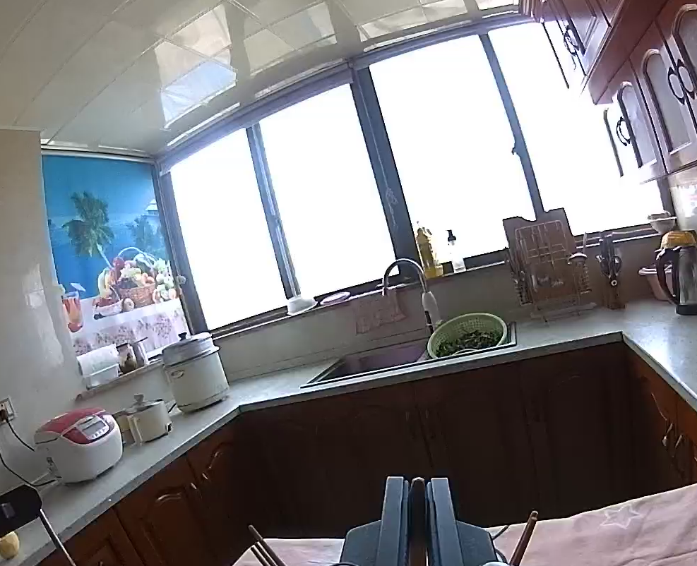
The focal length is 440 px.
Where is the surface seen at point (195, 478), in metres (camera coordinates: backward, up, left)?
(-1.433, -0.690, 0.594)

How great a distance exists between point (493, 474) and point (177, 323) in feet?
7.06

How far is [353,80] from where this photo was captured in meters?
2.45

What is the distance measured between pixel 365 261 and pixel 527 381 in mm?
1346

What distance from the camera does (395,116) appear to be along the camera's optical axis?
95.68 inches

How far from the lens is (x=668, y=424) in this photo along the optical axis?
0.80 meters

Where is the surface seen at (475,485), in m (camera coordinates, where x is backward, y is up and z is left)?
(-1.461, -0.758, -0.473)

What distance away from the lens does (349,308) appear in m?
2.30

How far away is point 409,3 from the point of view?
74.04 inches

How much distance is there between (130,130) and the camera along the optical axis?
2.35 metres

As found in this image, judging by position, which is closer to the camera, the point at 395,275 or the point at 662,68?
the point at 662,68

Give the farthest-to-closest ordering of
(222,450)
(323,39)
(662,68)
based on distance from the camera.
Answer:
(323,39)
(222,450)
(662,68)

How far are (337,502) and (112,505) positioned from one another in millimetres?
960

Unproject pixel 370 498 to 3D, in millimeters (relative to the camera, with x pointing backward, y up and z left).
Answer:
(-1609, -866, -74)

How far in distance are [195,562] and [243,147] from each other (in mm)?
2403

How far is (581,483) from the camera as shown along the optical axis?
51.64 inches

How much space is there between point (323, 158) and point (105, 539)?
7.403 ft

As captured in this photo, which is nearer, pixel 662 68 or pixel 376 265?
pixel 662 68

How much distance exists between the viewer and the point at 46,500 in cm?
109.1

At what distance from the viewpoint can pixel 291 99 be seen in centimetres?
256.9

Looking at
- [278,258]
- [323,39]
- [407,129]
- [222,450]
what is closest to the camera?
[222,450]

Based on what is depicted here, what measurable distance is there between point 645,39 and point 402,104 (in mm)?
1549

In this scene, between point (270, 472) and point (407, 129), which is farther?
point (407, 129)
